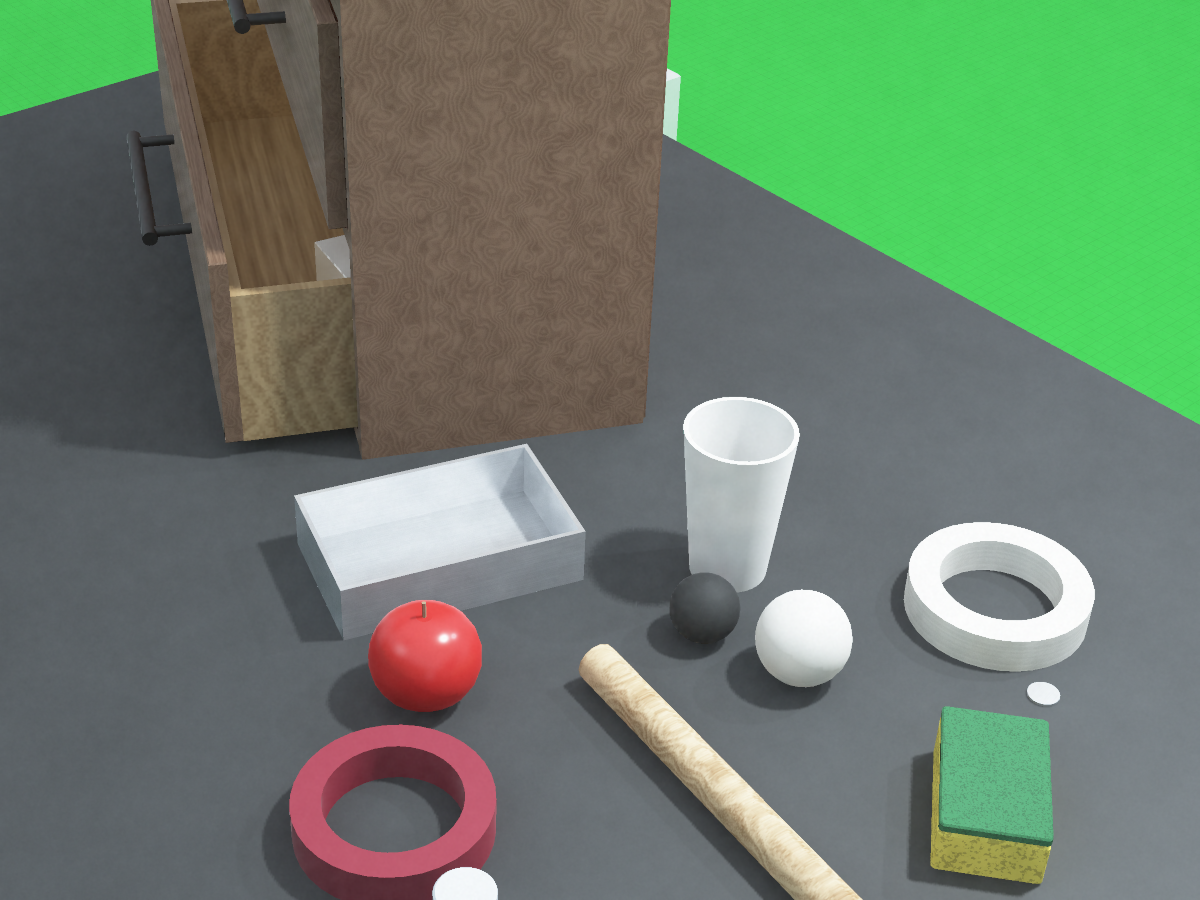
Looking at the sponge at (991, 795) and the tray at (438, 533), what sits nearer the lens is the sponge.
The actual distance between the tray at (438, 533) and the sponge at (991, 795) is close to forty centimetres.
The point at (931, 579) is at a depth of one hundred fifteen centimetres.
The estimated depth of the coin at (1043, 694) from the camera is one hundred eleven centimetres.
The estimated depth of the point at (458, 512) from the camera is one hundred twenty-two centimetres.
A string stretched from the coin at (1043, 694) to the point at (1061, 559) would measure eleven centimetres.
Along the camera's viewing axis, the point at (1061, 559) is one hundred seventeen centimetres out.
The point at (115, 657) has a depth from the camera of one hundred ten centimetres.
